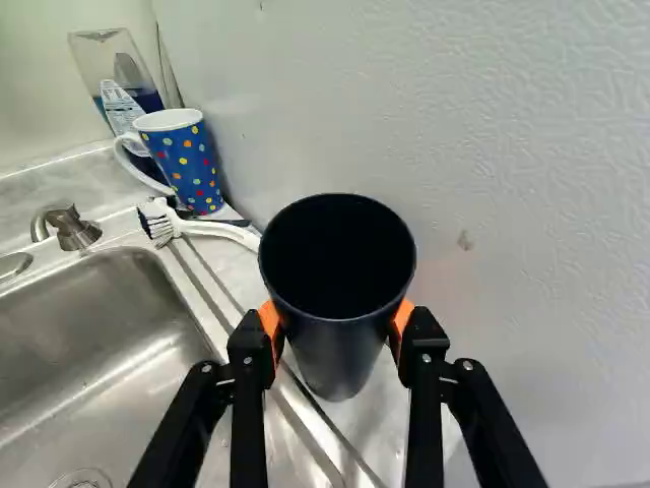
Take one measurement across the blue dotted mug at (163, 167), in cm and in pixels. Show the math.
Actual size ≈ 12.6 cm
Edges: (134, 176), (213, 153)
Size in the image = sqrt((213 - 134)^2 + (176 - 153)^2) = 82 px
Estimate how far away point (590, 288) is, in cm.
10.7
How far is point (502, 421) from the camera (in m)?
0.093
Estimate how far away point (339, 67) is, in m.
0.151
